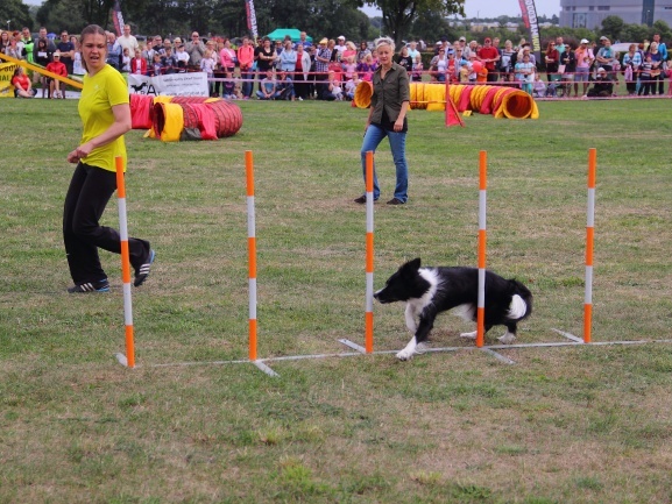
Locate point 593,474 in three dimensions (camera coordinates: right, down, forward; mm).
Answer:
(1142, 987, 4391)

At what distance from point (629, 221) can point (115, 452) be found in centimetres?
788

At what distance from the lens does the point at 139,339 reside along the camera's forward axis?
643 cm

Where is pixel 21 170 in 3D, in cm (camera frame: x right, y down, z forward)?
(-446, -116, 1401)

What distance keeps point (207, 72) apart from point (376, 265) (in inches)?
822

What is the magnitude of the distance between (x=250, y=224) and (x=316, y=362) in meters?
0.92

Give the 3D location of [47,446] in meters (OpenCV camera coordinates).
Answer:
(-1.34, 0.90, 4.58)

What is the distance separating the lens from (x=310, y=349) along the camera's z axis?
6.25 m

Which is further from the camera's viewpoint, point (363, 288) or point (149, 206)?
point (149, 206)

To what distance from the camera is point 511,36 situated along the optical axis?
71.1 metres

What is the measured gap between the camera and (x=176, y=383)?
550cm

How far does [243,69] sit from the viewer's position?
29708 millimetres

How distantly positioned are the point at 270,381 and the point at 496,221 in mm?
5911

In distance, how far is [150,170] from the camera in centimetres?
1431

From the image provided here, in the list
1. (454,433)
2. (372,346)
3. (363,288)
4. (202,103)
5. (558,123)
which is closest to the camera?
(454,433)

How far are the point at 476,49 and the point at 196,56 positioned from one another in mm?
8718

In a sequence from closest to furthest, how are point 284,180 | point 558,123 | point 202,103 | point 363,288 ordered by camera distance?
1. point 363,288
2. point 284,180
3. point 202,103
4. point 558,123

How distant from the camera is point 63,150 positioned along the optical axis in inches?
639

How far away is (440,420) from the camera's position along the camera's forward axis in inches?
199

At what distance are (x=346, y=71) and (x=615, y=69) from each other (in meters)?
8.81

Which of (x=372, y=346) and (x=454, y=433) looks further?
(x=372, y=346)

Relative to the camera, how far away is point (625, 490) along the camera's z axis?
13.9 feet

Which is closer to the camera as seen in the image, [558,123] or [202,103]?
[202,103]
